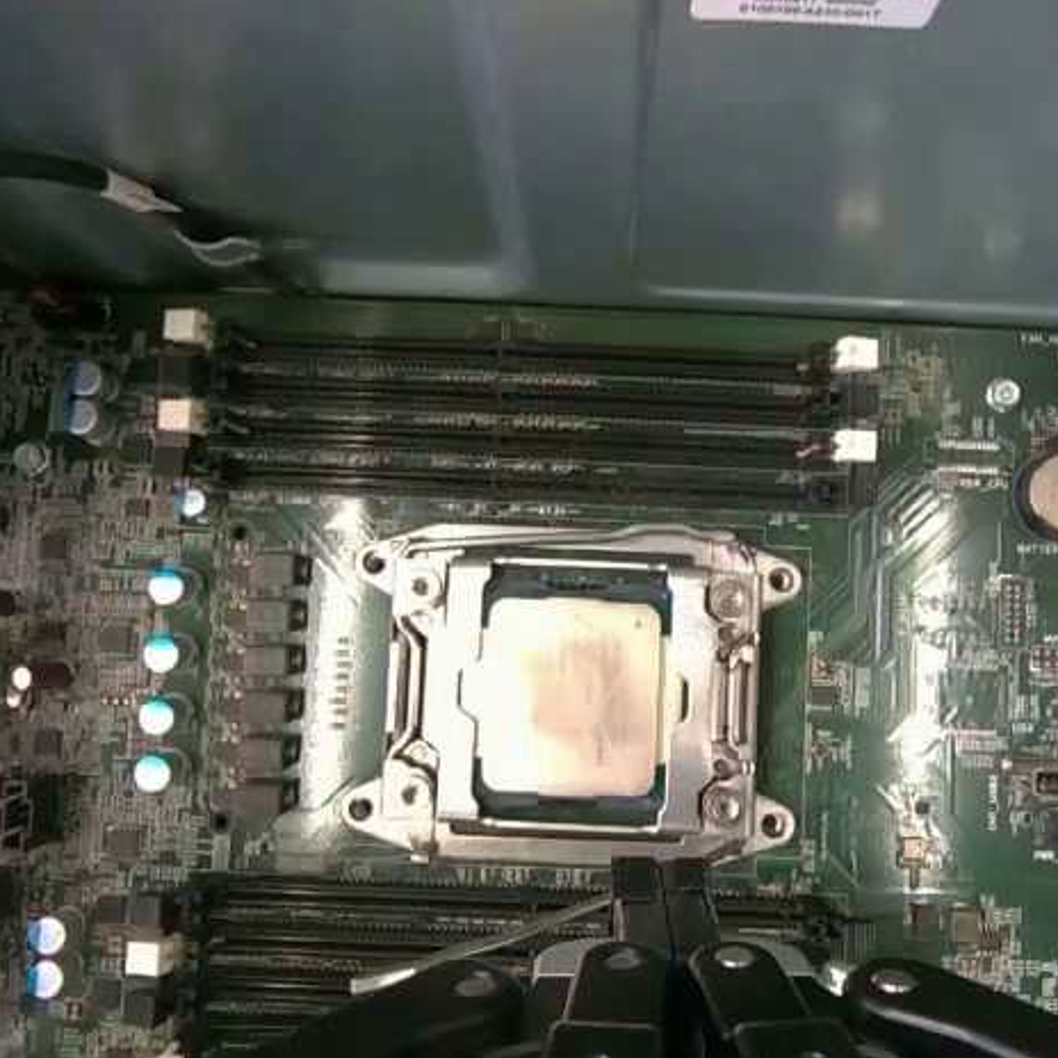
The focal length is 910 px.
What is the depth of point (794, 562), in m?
0.211
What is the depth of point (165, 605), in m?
0.204
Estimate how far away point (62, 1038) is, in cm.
20.0
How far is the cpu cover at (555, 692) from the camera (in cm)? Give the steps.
Real size ≈ 7.5 cm
Endpoints: (551, 864), (560, 529)
Size in the image = √((560 − 551)² + (864 − 529)²) = 335 px
Depth = focal length × real size ÷ size in the image = 910 × 7.5 ÷ 335 = 20.4 cm
